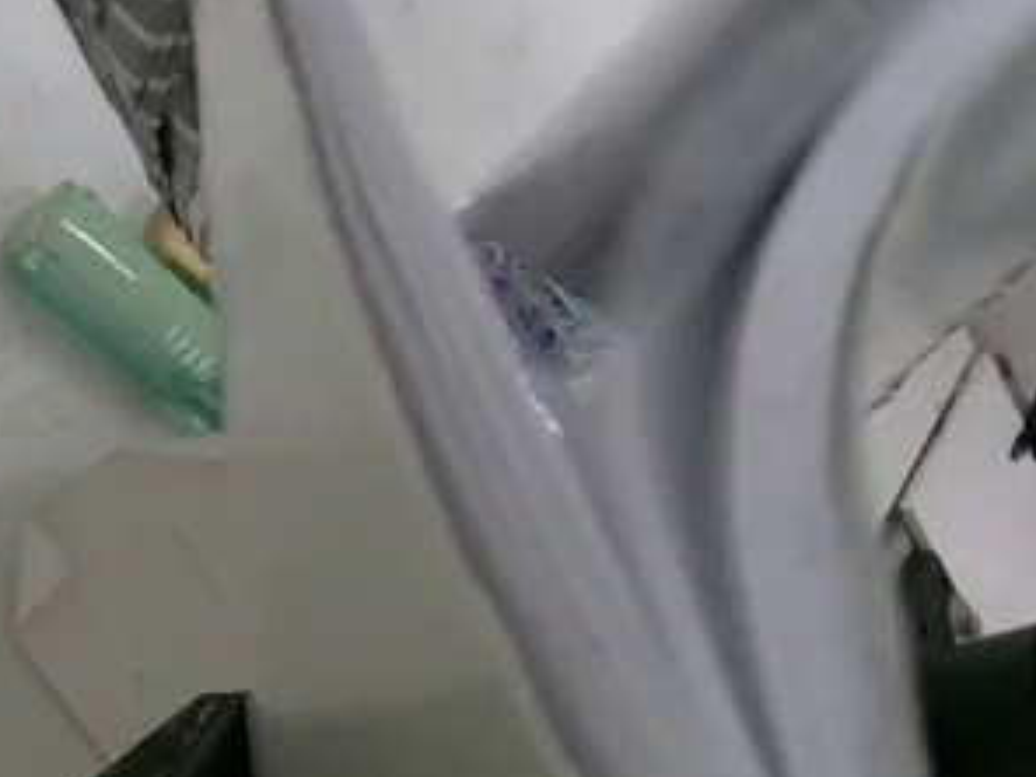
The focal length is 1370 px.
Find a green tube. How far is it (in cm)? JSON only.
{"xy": [78, 260], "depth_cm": 27.2}
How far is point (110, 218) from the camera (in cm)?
28.2
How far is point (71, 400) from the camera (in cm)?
27.7
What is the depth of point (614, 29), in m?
0.509
